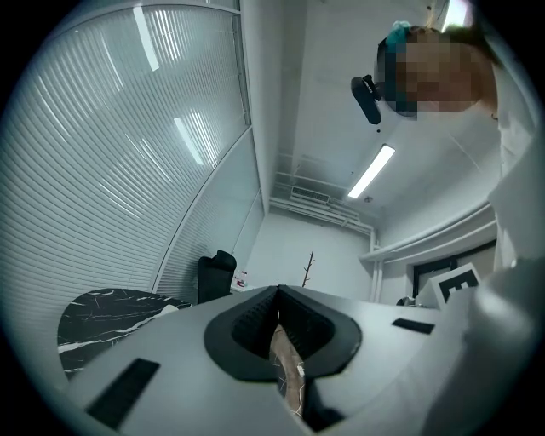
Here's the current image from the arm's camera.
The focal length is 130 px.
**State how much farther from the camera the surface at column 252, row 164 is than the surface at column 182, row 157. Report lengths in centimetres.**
about 100 cm

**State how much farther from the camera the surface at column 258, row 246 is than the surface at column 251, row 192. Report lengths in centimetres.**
about 98 cm

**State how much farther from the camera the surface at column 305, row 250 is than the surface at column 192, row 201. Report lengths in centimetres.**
about 214 cm

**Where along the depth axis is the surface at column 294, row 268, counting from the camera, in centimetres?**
about 274 cm

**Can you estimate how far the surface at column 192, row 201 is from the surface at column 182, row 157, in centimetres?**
about 30 cm

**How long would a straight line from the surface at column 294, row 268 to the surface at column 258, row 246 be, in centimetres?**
about 95 cm

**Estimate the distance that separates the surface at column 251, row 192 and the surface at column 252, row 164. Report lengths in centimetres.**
about 42 cm

